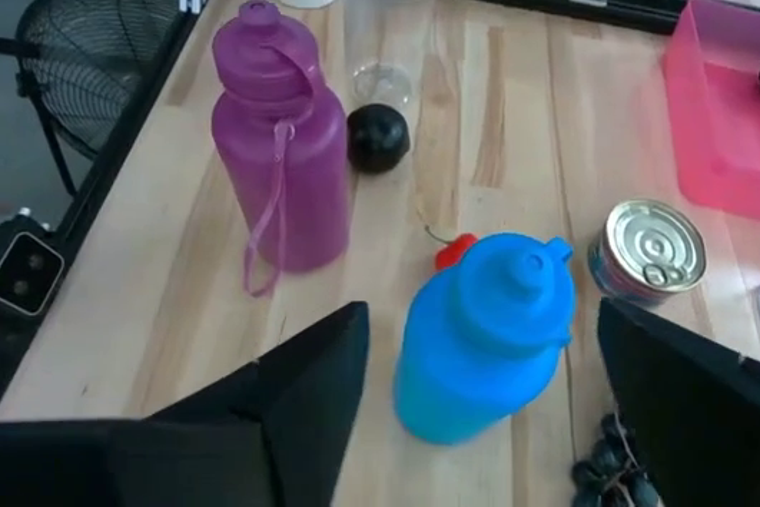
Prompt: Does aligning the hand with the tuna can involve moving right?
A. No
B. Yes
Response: B

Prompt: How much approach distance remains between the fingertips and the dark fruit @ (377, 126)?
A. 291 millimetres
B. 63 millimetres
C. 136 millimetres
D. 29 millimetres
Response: A

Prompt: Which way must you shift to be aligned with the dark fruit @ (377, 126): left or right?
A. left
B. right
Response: A

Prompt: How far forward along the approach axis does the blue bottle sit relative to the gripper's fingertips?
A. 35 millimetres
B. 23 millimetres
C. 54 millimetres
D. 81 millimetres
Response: C

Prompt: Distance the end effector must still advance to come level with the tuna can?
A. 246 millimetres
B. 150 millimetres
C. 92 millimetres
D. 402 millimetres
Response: A

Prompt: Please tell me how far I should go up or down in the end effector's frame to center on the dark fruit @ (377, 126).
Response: up: 13 millimetres

